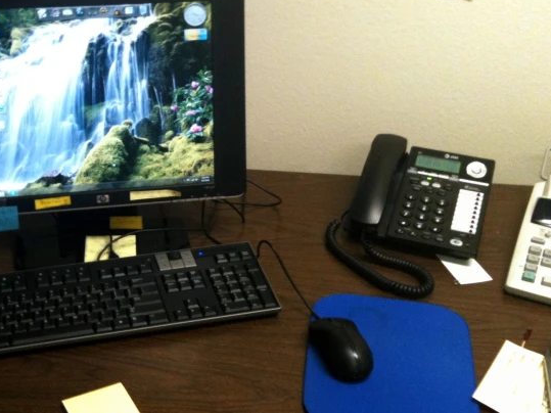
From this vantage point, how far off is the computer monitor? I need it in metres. approx. 1.33 m
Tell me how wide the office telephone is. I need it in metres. approx. 0.20 m
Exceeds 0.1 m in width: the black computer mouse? nope
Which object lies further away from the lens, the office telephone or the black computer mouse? the office telephone
